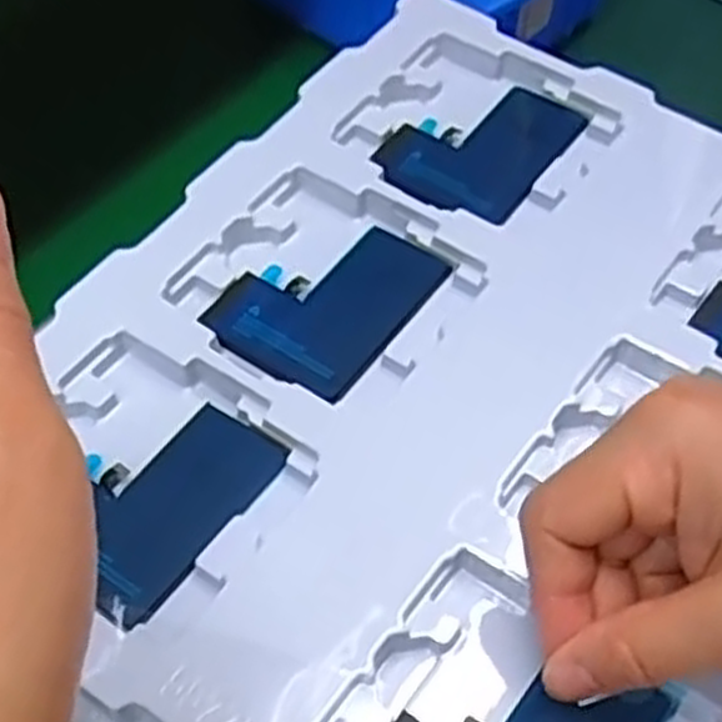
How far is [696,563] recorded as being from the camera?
23.6cm

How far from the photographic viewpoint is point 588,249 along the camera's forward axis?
366mm

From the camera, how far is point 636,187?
0.39 m

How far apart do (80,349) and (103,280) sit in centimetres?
3.0

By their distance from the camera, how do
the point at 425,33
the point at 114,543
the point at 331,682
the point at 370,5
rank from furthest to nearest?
the point at 370,5 → the point at 425,33 → the point at 114,543 → the point at 331,682

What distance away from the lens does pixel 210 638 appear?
26.7cm

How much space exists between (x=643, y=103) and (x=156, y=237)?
0.20 m

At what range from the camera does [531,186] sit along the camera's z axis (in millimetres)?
387

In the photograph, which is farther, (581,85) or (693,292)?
(581,85)

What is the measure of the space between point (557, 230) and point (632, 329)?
51mm

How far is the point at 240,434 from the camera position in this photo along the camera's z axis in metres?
0.32

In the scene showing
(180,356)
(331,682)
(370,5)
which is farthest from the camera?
(370,5)

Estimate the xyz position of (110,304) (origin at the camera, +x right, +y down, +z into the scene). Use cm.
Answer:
(-8.8, -1.9, 33.9)

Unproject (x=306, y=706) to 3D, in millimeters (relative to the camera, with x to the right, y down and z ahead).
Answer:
(-15, 97, 258)

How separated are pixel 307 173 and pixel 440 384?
108mm

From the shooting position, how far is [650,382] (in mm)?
334

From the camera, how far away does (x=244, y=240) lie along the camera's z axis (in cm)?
37.0

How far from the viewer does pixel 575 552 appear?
0.812 feet

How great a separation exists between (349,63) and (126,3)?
0.33 metres

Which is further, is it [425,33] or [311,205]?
[425,33]

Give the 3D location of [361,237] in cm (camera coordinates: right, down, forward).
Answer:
(0.0, -4.6, 37.8)

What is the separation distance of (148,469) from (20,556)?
18.4 centimetres

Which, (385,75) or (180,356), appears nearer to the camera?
(180,356)
